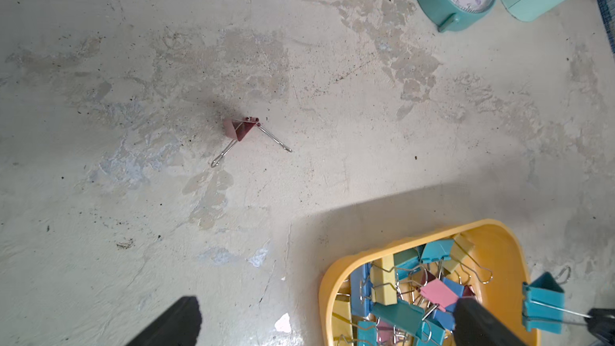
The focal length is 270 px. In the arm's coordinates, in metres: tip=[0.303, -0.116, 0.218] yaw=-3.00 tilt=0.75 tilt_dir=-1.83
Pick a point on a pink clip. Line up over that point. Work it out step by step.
Pink clip: at (435, 290)
Spot straight below the gripper: (265, 251)
Offset right in the picture ~ 0.191 m
Offset up in the picture ~ -0.047 m
Picture right, in the arm's axes = (cos(yaw), sin(yaw)) = (cos(-3.00), sin(-3.00)) = (-0.990, -0.141)
Picture up, in the arm's axes = (-sin(yaw), cos(yaw)) = (0.141, -0.990)
Move = offset right * picture right + offset up * picture up = 0.191 * (-0.990, -0.141) + (-0.047) * (0.141, -0.990) = (-0.196, 0.020) m
Target = tip + move = (0.303, -0.116) + (-0.196, 0.020) = (0.107, -0.096) m
Distance to move = sqrt((-0.196)**2 + 0.020**2) = 0.197 m
Already lined up (within 0.02 m)? 0.197 >= 0.02, so no
